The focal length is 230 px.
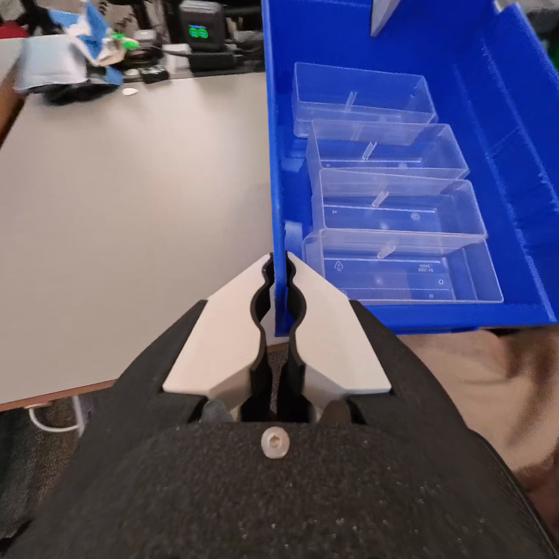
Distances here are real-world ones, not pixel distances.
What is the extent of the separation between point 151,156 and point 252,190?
0.177 metres

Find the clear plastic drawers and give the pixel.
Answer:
[390, 211]

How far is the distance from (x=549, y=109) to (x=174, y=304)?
35.6 cm

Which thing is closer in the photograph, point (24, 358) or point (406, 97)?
point (24, 358)

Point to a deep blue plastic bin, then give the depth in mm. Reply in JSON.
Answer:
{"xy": [499, 127], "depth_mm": 203}

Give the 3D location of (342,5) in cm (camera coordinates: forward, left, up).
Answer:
(21.3, -5.7, 24.9)

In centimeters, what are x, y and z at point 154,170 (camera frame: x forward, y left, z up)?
(35.2, 18.7, 16.4)

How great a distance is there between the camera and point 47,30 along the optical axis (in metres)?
1.955

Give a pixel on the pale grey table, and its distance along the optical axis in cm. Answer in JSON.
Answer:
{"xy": [136, 211], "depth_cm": 31.2}

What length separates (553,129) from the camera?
171 millimetres

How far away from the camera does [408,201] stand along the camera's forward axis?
0.234m

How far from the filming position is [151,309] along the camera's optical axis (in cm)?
24.8

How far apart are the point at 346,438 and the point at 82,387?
259 millimetres

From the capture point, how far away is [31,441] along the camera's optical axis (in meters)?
0.712

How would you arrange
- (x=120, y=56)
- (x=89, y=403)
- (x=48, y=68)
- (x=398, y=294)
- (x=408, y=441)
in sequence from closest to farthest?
(x=408, y=441)
(x=398, y=294)
(x=48, y=68)
(x=120, y=56)
(x=89, y=403)

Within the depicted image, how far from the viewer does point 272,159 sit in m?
0.134

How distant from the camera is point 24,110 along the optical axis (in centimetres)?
42.0

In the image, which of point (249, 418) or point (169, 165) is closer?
point (249, 418)

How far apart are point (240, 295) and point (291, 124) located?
0.230 m

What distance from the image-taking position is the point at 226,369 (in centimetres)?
6.9
